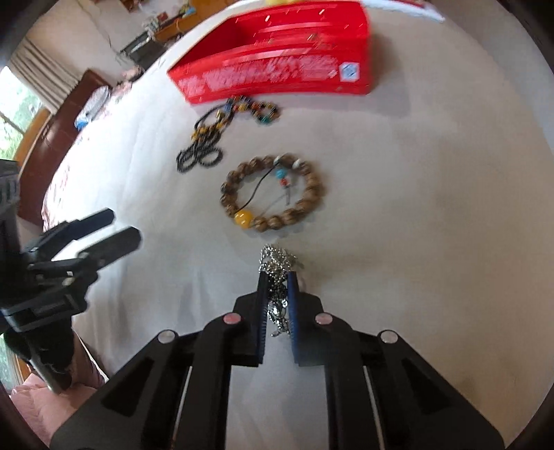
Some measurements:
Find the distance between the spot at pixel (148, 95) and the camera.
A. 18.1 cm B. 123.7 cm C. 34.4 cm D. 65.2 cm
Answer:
C.
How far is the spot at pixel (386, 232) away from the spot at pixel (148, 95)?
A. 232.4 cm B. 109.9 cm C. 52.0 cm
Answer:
C.
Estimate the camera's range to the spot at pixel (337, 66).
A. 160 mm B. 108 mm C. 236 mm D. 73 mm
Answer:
A.
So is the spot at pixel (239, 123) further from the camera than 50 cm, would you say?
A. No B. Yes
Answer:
A.
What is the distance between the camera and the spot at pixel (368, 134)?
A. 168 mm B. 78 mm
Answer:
A.
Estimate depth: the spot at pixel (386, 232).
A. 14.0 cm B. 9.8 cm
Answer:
A.
